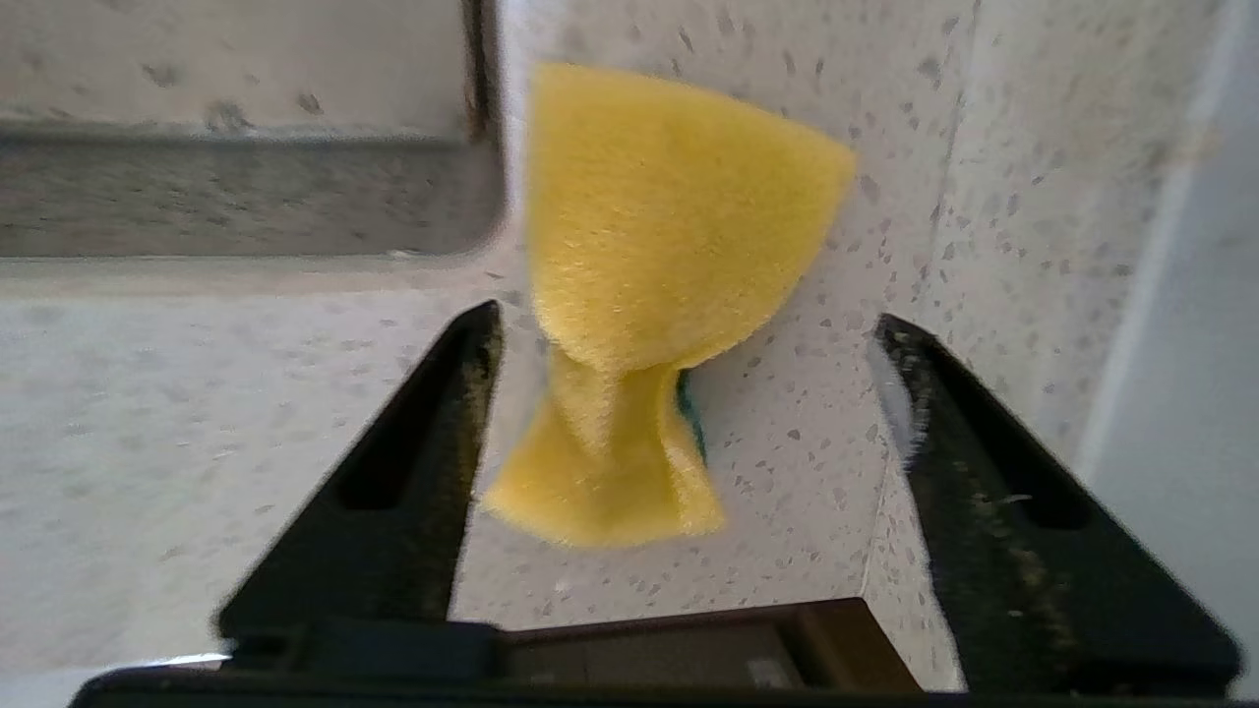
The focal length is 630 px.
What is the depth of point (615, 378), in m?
0.14
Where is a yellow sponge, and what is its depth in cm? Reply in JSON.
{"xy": [649, 296], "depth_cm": 13.9}
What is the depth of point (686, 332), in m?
0.14
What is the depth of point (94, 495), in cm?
15.9
